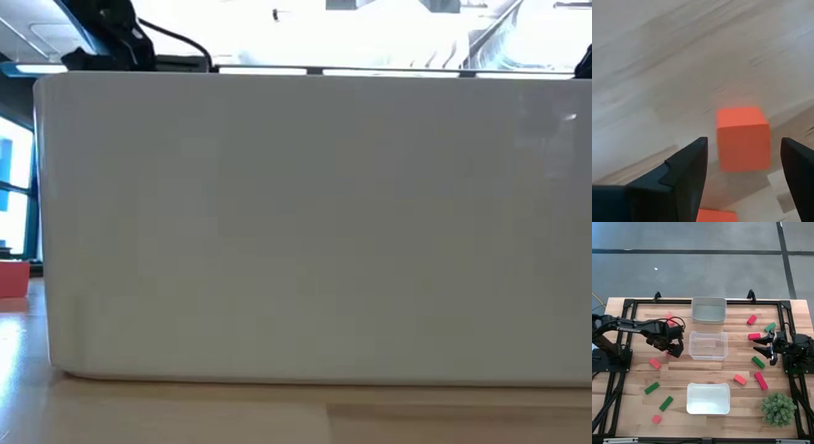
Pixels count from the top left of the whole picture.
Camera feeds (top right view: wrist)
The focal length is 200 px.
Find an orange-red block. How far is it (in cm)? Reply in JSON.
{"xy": [744, 139], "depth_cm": 11.2}
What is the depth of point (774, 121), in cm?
14.1
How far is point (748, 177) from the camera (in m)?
0.157
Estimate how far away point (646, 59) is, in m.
0.122
